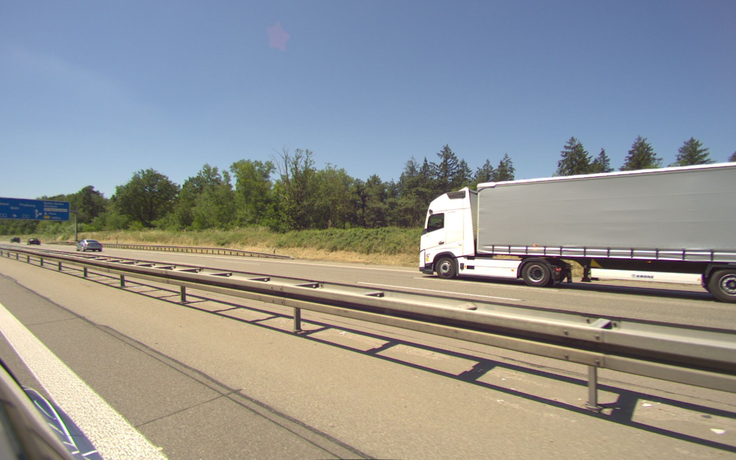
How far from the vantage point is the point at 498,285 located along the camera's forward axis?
14.5 metres

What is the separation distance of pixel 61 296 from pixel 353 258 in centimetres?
2334

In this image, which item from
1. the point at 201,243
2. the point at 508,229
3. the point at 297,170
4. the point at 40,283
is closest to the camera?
the point at 40,283

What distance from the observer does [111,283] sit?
470 inches

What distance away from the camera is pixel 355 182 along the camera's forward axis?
261ft

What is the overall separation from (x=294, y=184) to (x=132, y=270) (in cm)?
6733

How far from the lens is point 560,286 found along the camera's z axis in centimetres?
1432

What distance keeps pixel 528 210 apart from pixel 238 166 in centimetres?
6228

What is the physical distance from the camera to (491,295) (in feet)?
35.5

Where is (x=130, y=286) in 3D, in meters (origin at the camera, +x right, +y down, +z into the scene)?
(-6.88, 1.65, 11.34)

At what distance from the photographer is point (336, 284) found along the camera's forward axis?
1342cm

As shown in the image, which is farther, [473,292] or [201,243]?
[201,243]

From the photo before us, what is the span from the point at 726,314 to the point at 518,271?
726 centimetres

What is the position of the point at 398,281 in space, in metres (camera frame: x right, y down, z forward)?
(1.41, 2.00, 14.90)

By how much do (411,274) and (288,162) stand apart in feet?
166

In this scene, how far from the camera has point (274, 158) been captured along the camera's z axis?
223 feet

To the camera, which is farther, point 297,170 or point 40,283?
point 297,170

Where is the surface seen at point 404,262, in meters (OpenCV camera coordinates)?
(3.02, 2.37, 27.49)

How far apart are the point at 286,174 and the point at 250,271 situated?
166ft

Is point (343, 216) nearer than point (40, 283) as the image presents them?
No

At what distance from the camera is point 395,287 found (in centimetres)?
1260

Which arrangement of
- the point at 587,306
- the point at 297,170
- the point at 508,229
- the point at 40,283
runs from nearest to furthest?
the point at 587,306
the point at 40,283
the point at 508,229
the point at 297,170

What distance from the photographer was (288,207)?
66.4 meters
